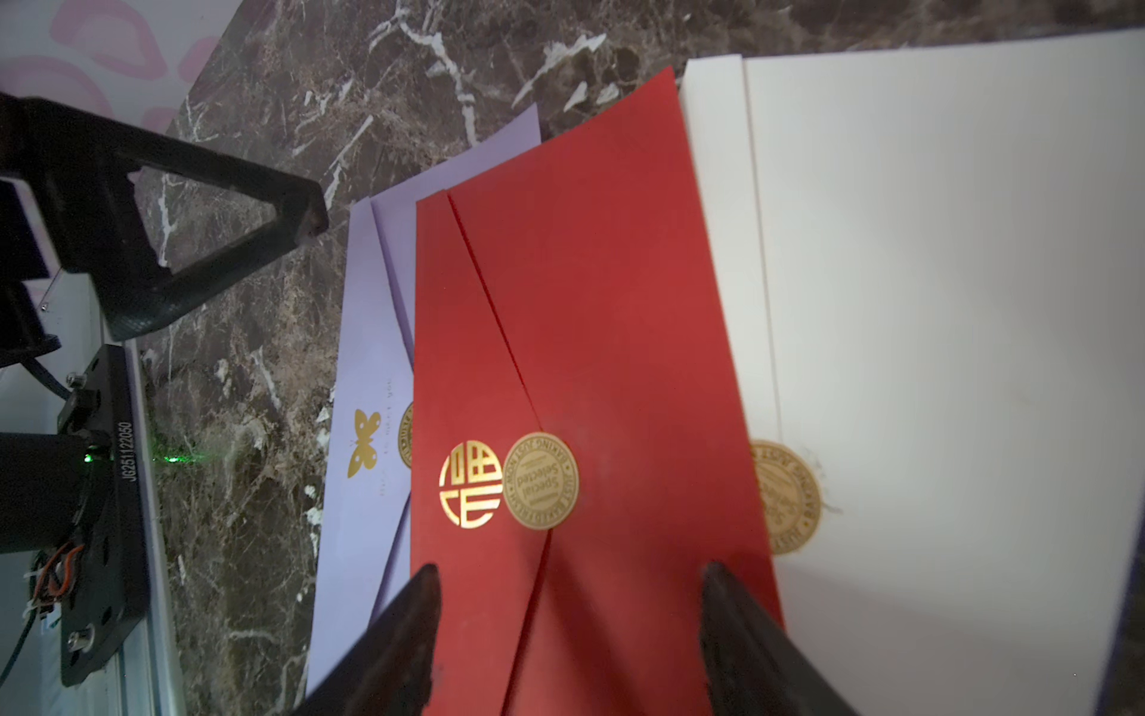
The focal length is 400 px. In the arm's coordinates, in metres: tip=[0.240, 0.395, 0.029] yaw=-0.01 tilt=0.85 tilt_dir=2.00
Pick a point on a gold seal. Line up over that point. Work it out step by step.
Gold seal: at (542, 475)
Where the gripper would land: (596, 574)
Error right in the image: about -0.016 m
Error up in the image: about 0.025 m
Image right, in the arm's axes = (cos(yaw), sin(yaw)) = (cos(-0.01), sin(-0.01)) = (1.000, -0.010)
Image up, in the arm's axes = (-sin(yaw), cos(yaw)) = (0.010, 1.000)
Move = error right * image right + error up * image up = -0.016 * (1.000, -0.010) + 0.025 * (0.010, 1.000) = (-0.016, 0.025) m
Goal = tip + move = (0.240, 0.395) + (-0.016, 0.025) = (0.224, 0.420) m
Length of the move = sqrt((-0.016)^2 + 0.025^2) = 0.030 m
Lined up before the move (within 0.02 m)? 0.030 >= 0.02, so no
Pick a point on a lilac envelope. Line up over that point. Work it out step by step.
Lilac envelope: at (364, 550)
Where the gripper would land: (596, 574)
Error right in the image: about -0.097 m
Error up in the image: about -0.001 m
Image right, in the arm's axes = (cos(yaw), sin(yaw)) = (cos(-0.01), sin(-0.01)) = (1.000, -0.010)
Image up, in the arm's axes = (-sin(yaw), cos(yaw)) = (0.010, 1.000)
Move = error right * image right + error up * image up = -0.097 * (1.000, -0.010) + (-0.001) * (0.010, 1.000) = (-0.097, 0.000) m
Goal = tip + move = (0.240, 0.395) + (-0.097, 0.000) = (0.143, 0.395) m
Length of the move = sqrt((-0.097)^2 + 0.000^2) = 0.097 m
Lined up before the move (within 0.02 m)? 0.097 >= 0.02, so no
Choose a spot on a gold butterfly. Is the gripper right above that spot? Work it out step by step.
Gold butterfly: at (364, 458)
Where the gripper would land: (596, 574)
Error right in the image: about -0.101 m
Error up in the image: about 0.031 m
Image right, in the arm's axes = (cos(yaw), sin(yaw)) = (cos(-0.01), sin(-0.01)) = (1.000, -0.010)
Image up, in the arm's axes = (-sin(yaw), cos(yaw)) = (0.010, 1.000)
Move = error right * image right + error up * image up = -0.101 * (1.000, -0.010) + 0.031 * (0.010, 1.000) = (-0.101, 0.032) m
Goal = tip + move = (0.240, 0.395) + (-0.101, 0.032) = (0.139, 0.427) m
Length of the move = sqrt((-0.101)^2 + 0.032^2) = 0.106 m
Lined up (within 0.02 m)? 0.106 >= 0.02, so no
